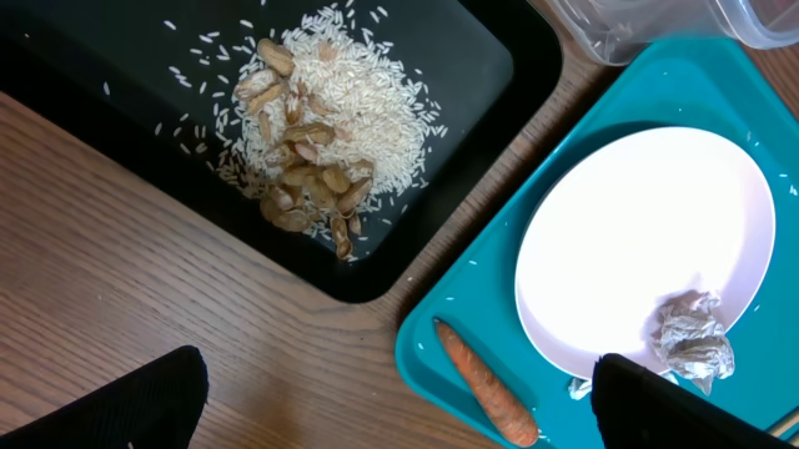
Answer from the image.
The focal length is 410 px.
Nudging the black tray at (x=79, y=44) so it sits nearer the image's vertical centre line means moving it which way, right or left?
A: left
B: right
B: right
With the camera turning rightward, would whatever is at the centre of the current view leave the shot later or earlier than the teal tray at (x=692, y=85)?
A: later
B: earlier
B: earlier
